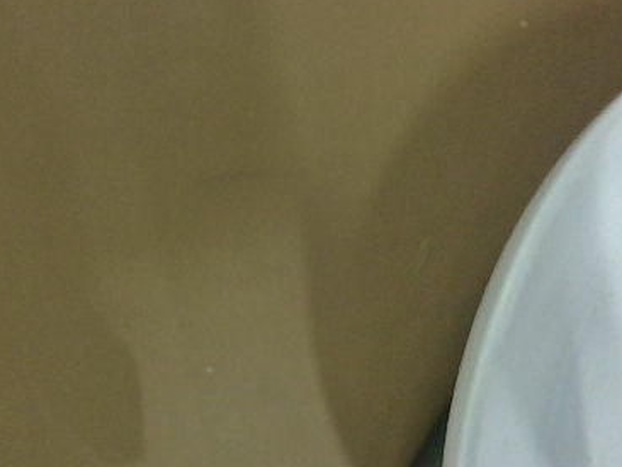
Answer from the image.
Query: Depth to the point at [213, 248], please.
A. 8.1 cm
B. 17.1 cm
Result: B
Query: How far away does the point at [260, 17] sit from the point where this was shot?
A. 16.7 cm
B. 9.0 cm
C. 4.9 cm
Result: A
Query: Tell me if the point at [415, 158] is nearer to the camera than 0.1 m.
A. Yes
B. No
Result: B
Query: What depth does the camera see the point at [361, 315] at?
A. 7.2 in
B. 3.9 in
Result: A
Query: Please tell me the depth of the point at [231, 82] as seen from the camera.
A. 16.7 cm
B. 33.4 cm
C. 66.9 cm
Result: A
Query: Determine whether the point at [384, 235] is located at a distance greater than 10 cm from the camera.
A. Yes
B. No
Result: A
